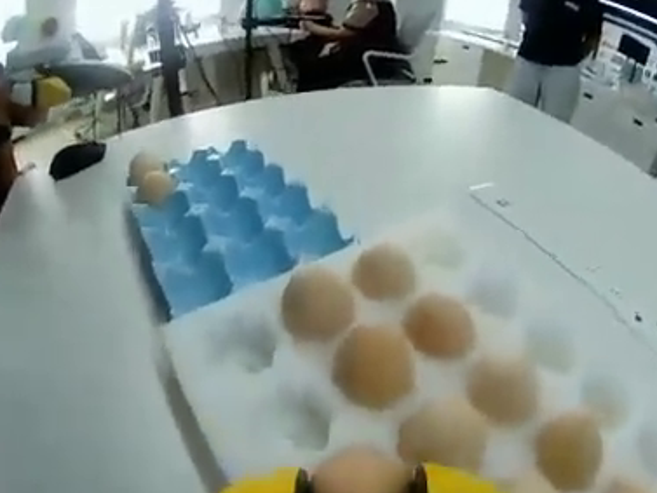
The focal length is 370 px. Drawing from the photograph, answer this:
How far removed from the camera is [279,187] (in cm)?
33.6

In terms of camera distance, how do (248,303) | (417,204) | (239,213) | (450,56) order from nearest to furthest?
(248,303) → (239,213) → (417,204) → (450,56)

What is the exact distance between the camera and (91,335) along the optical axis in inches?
8.84

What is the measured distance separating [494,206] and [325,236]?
21.4cm

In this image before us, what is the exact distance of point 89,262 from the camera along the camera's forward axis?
0.946ft

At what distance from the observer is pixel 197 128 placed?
545 mm

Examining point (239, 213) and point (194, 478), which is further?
point (239, 213)

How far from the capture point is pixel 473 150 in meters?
0.513

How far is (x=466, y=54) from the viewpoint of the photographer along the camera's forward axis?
273.4cm

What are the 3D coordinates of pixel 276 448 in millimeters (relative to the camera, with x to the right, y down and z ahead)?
(-26, 91, 147)

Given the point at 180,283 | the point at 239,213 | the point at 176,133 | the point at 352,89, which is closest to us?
the point at 180,283

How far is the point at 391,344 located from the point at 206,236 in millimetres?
162

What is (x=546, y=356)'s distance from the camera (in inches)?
7.39

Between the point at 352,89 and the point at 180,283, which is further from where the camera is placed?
the point at 352,89

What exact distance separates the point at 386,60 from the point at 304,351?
2132 mm

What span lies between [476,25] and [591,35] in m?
4.137

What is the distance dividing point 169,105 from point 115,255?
2.009 ft

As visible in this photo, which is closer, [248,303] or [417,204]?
[248,303]

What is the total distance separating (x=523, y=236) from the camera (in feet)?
1.115

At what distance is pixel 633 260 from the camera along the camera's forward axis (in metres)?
0.326

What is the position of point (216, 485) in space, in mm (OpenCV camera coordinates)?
(-61, 120, 154)

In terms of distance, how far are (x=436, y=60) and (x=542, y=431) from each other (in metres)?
3.685

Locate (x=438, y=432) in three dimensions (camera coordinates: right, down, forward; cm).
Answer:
(4.7, 8.1, 14.0)
